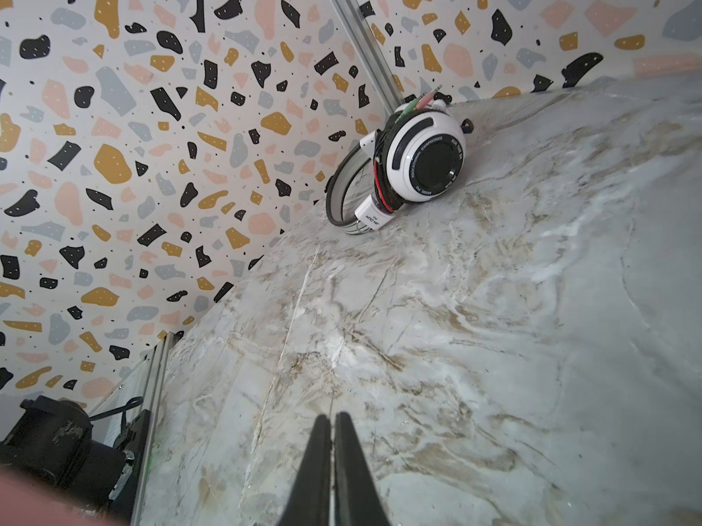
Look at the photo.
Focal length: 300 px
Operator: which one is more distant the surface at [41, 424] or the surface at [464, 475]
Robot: the surface at [41, 424]
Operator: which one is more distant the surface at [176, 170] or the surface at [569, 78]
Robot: the surface at [176, 170]
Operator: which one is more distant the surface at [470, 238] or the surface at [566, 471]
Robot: the surface at [470, 238]
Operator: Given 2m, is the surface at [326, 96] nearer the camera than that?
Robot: yes
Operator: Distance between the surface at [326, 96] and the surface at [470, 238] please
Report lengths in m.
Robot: ~0.50m
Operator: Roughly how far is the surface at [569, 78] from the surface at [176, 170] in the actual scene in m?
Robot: ~0.67m
